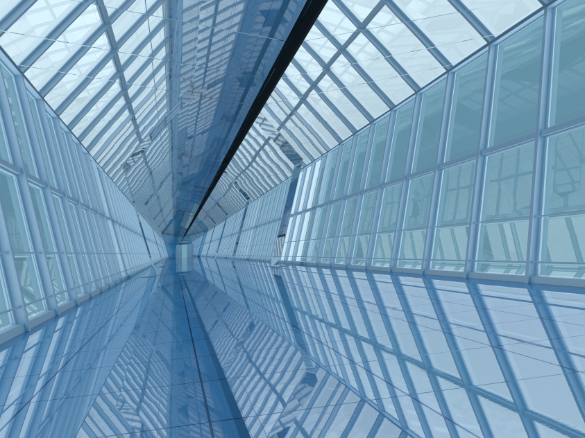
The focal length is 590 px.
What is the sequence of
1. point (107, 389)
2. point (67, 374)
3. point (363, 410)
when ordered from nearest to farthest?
point (363, 410), point (107, 389), point (67, 374)

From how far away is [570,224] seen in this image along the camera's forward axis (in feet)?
130

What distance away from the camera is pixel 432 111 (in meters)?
37.2

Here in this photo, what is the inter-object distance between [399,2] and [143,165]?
17.4 m

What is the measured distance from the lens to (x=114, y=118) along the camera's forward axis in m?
15.0

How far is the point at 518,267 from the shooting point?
121 feet

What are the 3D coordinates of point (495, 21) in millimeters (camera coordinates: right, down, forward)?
(3621, -3401, 9849)

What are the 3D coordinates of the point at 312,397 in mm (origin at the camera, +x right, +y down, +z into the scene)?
(111, 903, 3505)

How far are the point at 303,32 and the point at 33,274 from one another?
1431cm

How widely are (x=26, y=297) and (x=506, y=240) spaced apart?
88.5 feet

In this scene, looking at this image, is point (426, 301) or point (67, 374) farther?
point (426, 301)

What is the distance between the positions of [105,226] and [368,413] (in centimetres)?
1977

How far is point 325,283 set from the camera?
12.7 meters

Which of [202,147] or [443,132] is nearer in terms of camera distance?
[443,132]

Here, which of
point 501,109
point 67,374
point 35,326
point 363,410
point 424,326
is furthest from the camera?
point 501,109

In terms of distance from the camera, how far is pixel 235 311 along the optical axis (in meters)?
8.38

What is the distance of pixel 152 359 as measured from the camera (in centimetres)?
514

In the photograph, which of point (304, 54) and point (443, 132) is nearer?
point (304, 54)

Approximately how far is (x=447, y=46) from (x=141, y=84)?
6.06 metres

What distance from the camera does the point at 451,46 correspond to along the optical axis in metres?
10.9

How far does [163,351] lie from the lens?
5514mm

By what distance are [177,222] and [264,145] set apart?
45590 millimetres

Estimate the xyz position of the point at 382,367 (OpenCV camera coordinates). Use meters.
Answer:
(0.57, 0.90, 4.11)
